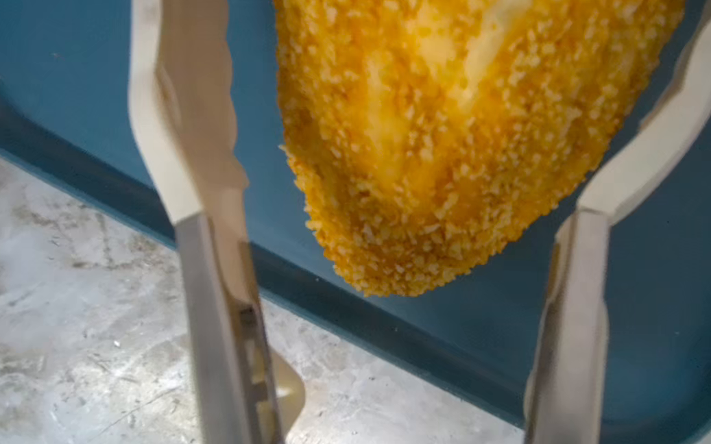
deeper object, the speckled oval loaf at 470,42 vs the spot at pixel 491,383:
The spot at pixel 491,383
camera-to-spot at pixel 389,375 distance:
16 centimeters
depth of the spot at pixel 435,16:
9 centimeters
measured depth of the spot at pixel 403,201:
10 centimeters
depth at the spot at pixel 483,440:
15 centimeters
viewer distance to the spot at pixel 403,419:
16 centimeters
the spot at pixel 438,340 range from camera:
15 centimeters
